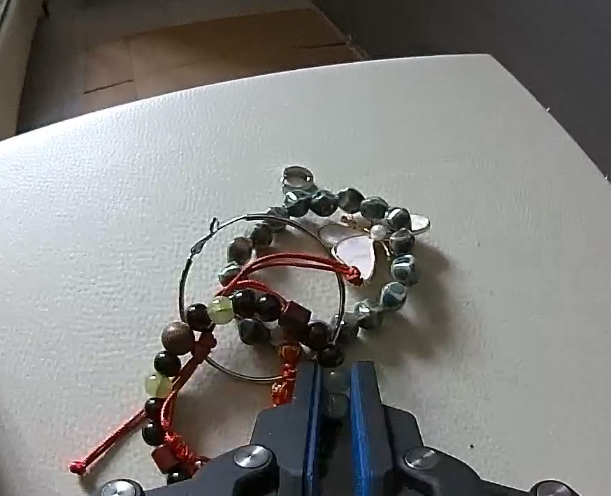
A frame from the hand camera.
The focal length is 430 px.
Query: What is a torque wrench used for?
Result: A torque wrench is used to tighten bolts or nuts to a set amount of torque.
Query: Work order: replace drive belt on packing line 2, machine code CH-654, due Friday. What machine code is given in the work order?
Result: Machine code CH-654
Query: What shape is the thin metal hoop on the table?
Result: The thin metal hoop is round, like a circle.
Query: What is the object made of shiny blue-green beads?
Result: It is a beaded bracelet.
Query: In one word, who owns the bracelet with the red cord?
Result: Unknown
Query: Say the depth of the point at [275, 348]. Measure in cm. Round it. Number only.
Result: 13
